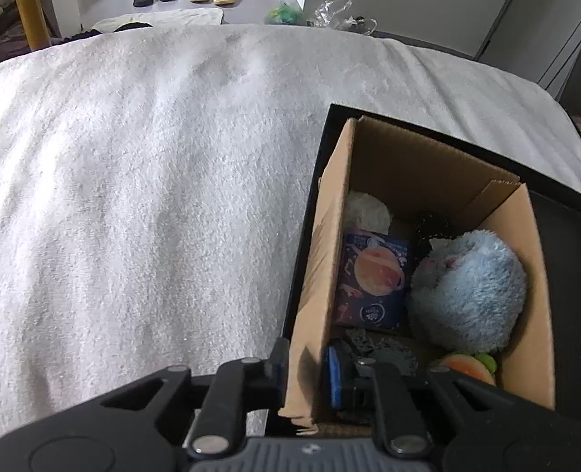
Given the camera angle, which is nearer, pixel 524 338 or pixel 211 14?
pixel 524 338

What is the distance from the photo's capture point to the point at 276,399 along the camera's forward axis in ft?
0.318

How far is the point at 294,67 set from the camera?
15.72 inches

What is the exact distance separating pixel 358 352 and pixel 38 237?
288 millimetres

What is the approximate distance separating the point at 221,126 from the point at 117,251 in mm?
166

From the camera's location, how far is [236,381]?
0.086 m

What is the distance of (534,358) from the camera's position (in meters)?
0.153

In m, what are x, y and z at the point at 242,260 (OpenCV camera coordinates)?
(-0.036, 0.018, 0.251)

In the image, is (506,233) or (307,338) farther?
(506,233)

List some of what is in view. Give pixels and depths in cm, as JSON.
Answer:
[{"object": "brown cardboard box", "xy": [535, 290], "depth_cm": 17.2}, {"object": "orange-and-green soft toy", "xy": [471, 364], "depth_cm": 17.6}, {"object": "planet-print packet", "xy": [374, 280], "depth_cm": 21.9}, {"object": "white bed cover", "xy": [131, 213], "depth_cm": 26.5}, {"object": "dark grey cloth", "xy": [382, 349], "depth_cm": 20.0}, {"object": "fluffy light-blue plush", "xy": [471, 290], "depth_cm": 16.9}]

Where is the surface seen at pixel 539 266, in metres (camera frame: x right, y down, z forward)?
(0.161, 0.017, 0.176)

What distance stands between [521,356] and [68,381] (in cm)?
31.1

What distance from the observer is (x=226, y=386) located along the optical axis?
0.270 feet

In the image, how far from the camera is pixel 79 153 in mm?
298

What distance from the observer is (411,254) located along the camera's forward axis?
9.91 inches

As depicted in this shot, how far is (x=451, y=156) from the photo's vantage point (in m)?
0.214

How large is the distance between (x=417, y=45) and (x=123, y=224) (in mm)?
1486

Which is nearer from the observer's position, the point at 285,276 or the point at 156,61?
the point at 285,276
